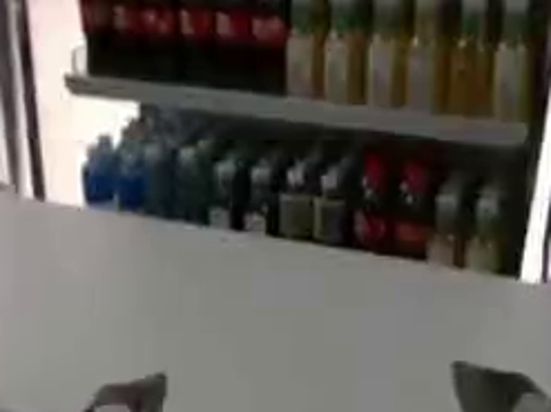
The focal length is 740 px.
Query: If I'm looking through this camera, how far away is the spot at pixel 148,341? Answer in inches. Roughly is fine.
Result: 18 inches.
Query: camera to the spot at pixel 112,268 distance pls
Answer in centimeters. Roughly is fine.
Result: 54 centimeters.
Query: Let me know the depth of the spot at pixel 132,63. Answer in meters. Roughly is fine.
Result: 1.46 meters.
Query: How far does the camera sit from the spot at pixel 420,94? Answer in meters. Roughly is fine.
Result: 1.26 meters.
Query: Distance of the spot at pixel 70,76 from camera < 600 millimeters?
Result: No.
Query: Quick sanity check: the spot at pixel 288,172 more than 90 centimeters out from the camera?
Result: Yes.
